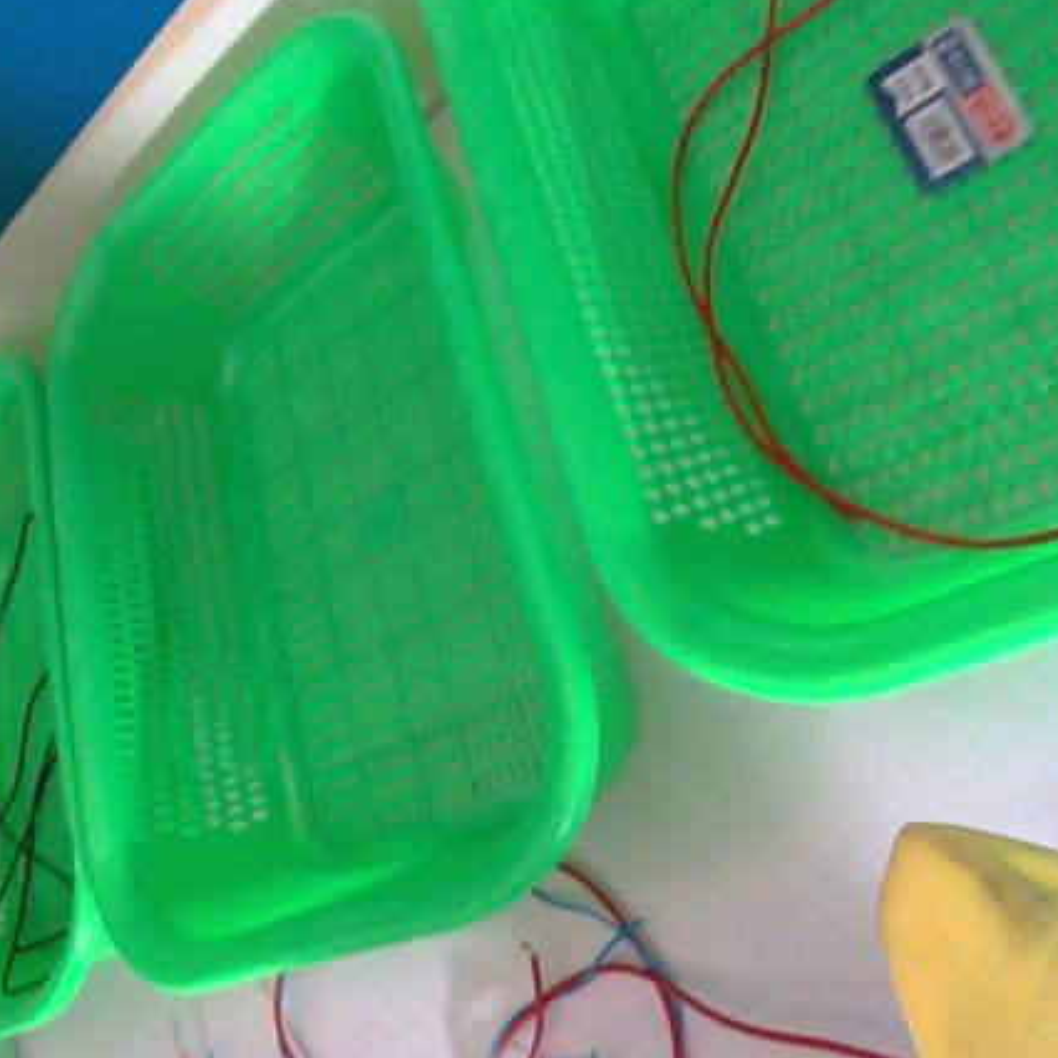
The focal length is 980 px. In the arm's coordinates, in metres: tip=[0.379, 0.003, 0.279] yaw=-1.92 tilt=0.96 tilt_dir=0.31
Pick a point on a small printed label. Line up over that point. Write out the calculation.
Small printed label: at (949, 108)
Spot straight below the gripper: (1006, 803)
Gap right in the image: about 0.013 m (measured in the arm's xy plane; from this camera angle, the point appears left of the landing spot)
Gap up in the image: about 0.223 m
Image right, in the arm's axes = (cos(yaw), sin(yaw)) = (cos(-1.92), sin(-1.92)) = (-0.342, -0.940)
Image up, in the arm's axes = (-sin(yaw), cos(yaw)) = (0.940, -0.342)
Move = gap right * image right + gap up * image up = 0.013 * (-0.342, -0.940) + 0.223 * (0.940, -0.342) = (0.205, -0.088) m
New position = tip + move = (0.379, 0.003) + (0.205, -0.088) = (0.584, -0.085) m
Length of the move = sqrt(0.205^2 + (-0.088)^2) = 0.223 m
Already lined up (within 0.02 m)? 0.223 >= 0.02, so no
